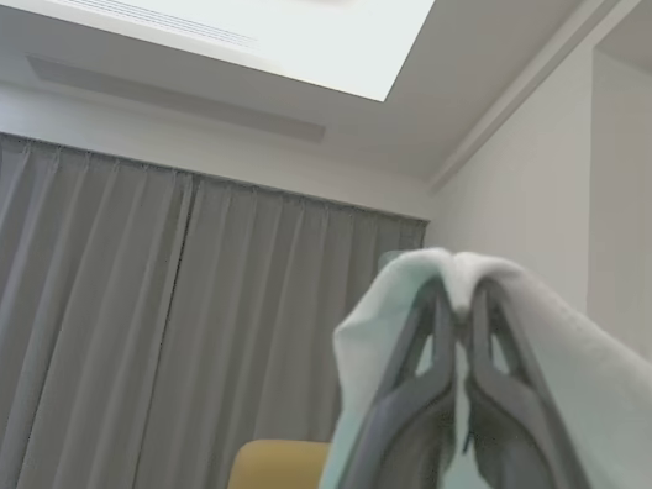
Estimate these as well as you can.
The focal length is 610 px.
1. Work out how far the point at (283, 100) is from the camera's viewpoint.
335.6 cm
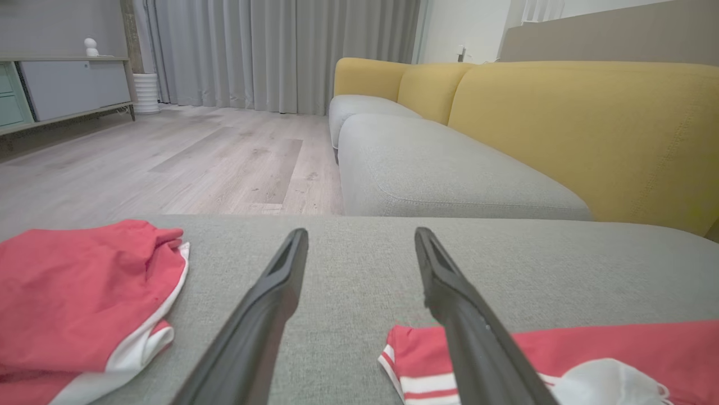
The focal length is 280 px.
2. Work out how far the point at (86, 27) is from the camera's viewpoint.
204.1 cm
